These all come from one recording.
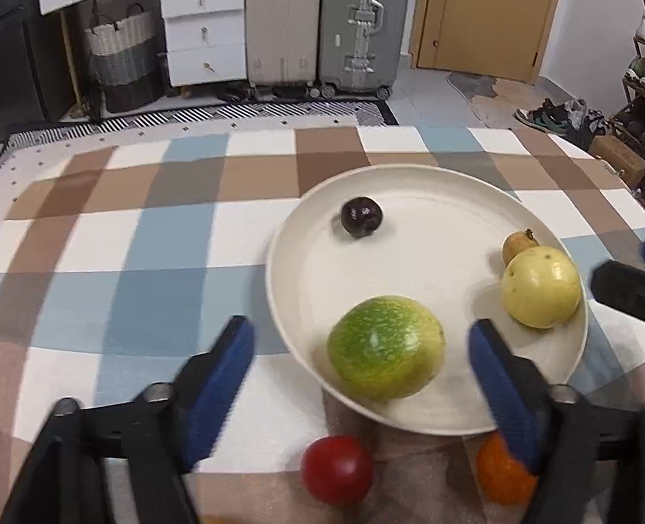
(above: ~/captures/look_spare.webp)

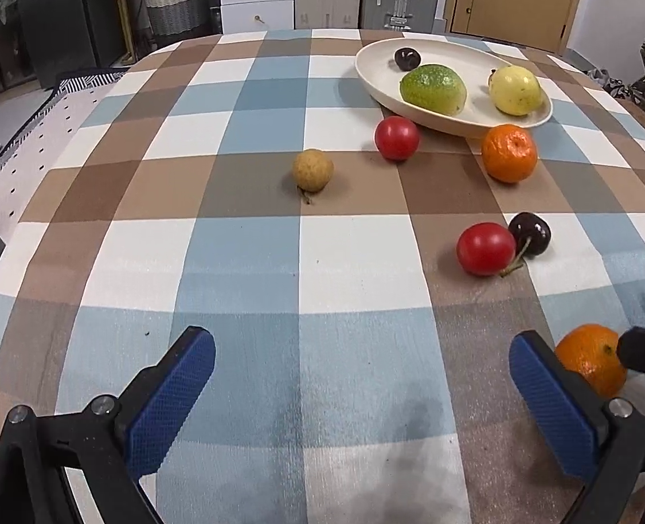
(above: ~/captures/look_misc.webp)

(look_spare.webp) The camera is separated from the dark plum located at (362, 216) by 0.223m.
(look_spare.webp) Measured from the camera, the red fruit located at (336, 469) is 0.122m away.
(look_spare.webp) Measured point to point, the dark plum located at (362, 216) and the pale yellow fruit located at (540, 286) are 0.117m apart.
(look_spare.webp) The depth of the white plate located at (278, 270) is 0.194m.
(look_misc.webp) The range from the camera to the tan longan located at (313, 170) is 0.203m.
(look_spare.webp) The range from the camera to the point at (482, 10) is 1.477m.
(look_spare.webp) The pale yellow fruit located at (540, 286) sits 0.161m from the camera.
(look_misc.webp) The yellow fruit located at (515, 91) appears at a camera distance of 0.247m.
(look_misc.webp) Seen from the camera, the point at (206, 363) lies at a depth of 0.109m.
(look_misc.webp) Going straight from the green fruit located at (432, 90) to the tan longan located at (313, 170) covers 0.115m.
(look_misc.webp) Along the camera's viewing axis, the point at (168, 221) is 0.206m out.
